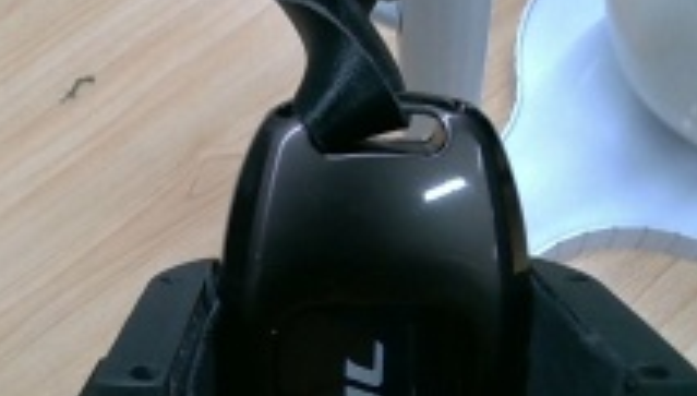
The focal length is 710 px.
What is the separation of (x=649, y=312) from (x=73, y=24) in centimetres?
29.3

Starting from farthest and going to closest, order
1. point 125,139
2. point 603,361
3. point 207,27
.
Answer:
point 207,27 > point 125,139 > point 603,361

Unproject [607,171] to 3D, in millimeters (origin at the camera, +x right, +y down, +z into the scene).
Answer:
(96, -9, 275)

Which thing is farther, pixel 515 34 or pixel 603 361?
pixel 515 34

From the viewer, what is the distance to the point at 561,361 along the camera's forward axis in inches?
3.39

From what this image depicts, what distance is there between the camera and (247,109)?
0.318 meters

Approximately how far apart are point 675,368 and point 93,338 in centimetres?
23.9

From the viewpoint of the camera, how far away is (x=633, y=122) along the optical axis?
28.3 centimetres

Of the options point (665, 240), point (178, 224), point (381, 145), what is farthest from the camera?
point (178, 224)

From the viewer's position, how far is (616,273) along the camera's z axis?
0.873 feet

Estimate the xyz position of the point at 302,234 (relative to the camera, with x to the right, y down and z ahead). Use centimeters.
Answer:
(-0.6, 0.5, 9.2)

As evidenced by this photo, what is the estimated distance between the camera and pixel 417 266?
0.299 feet

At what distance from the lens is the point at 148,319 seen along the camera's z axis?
85mm

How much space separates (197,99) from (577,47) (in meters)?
0.163

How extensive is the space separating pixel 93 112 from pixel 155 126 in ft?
0.107

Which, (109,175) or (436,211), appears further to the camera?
(109,175)

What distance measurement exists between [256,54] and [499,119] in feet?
0.375

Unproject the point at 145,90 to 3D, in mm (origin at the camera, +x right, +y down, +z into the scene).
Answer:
(-95, -50, 329)

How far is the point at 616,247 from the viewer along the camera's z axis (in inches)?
10.65

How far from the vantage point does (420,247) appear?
0.300 ft

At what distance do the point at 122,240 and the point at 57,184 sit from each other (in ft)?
0.148

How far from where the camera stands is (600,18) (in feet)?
1.017

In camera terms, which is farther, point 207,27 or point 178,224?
point 207,27
